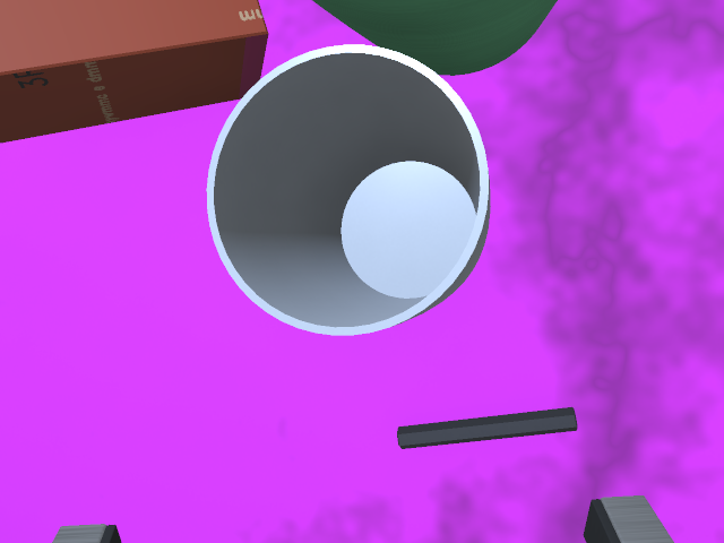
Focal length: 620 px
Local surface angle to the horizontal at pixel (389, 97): 88 degrees
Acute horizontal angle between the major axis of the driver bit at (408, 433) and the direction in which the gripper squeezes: 7 degrees
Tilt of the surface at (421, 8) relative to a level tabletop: 81 degrees
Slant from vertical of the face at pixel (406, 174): 90 degrees
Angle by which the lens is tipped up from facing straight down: 14 degrees
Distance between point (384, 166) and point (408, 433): 7 centimetres
